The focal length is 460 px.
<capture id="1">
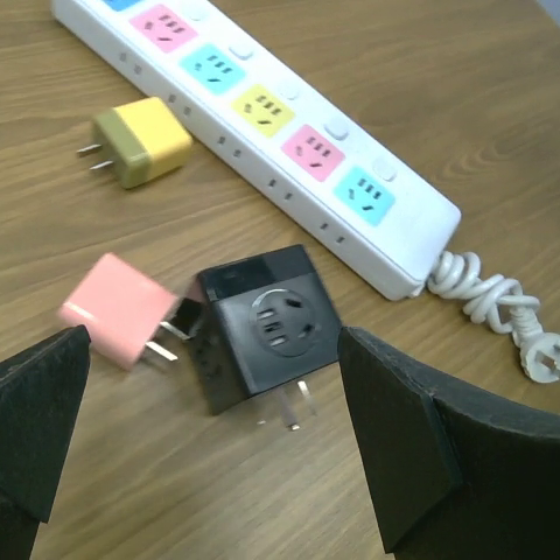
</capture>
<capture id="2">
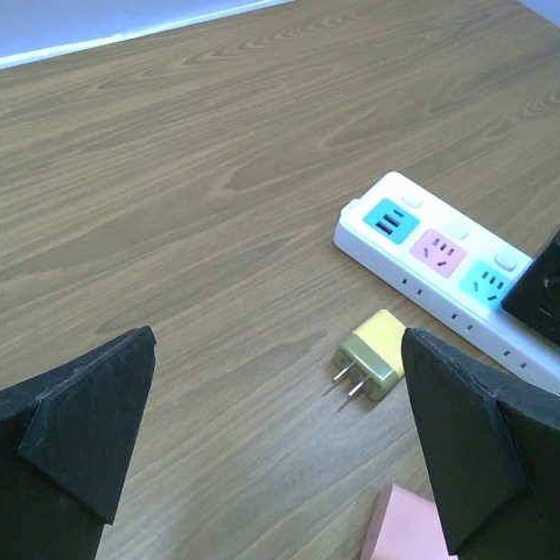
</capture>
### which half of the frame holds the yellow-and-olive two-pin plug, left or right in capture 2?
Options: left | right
right

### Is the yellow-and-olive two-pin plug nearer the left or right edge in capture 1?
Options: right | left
left

